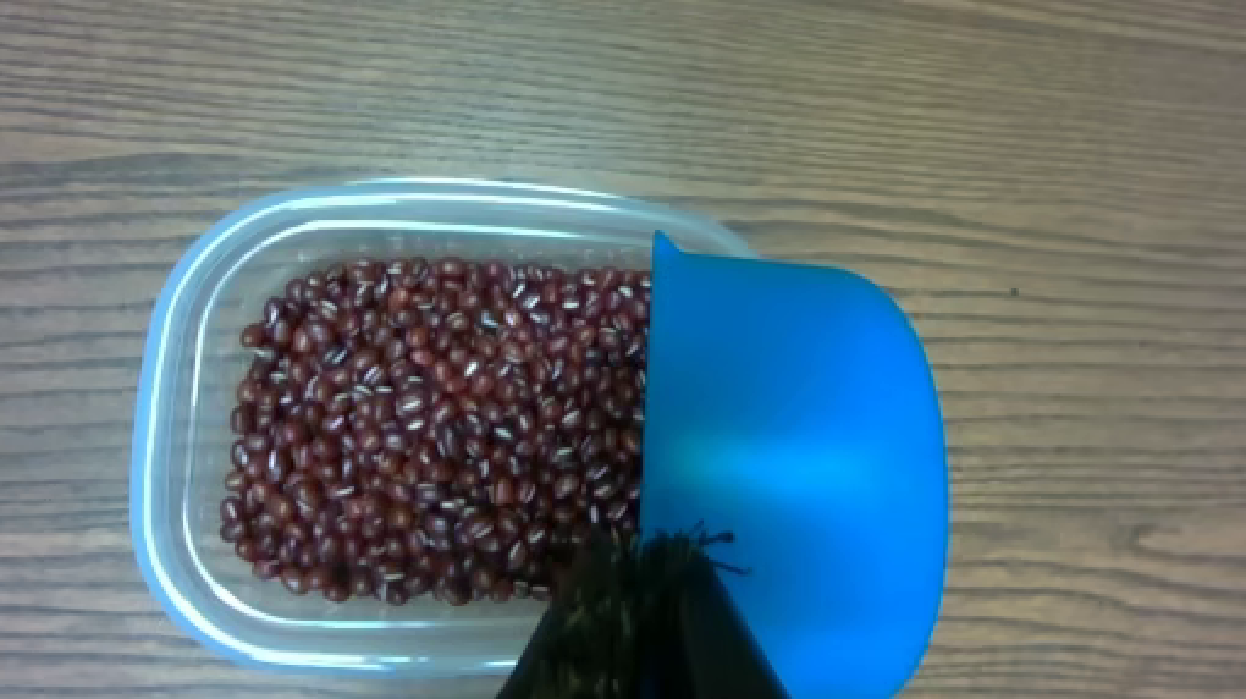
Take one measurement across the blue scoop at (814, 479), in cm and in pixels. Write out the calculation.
Actual span ≈ 3.8 cm
Edges: (644, 472), (949, 486)
Apparent span = sqrt((949 - 644)^2 + (486 - 472)^2) = 305 px
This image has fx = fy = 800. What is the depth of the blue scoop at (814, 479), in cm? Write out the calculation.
Depth = focal length * actual span / apparent span = 800 * 3.8 / 305 = 10.0 cm
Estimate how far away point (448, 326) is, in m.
0.220
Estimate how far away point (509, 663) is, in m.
0.187
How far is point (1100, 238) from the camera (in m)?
0.316
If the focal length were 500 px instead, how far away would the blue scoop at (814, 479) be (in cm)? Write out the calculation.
Depth = focal length * actual span / apparent span = 500 * 3.8 / 305 = 6.2 cm
